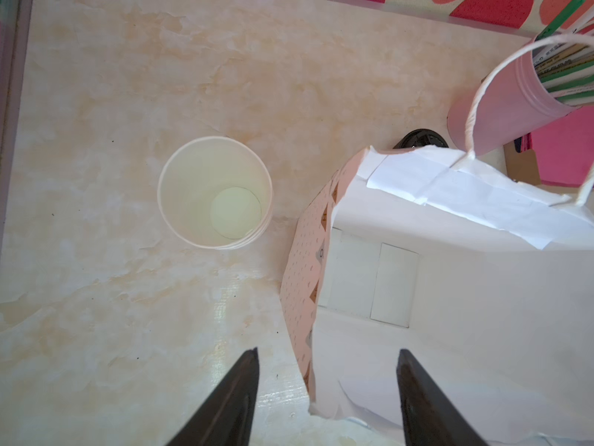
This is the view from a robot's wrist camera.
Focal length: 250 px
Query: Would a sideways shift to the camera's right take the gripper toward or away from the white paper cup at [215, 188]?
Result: Away from.
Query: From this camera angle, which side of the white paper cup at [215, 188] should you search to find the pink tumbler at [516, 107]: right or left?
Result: Right.
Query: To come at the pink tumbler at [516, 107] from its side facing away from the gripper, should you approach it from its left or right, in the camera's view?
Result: Right.
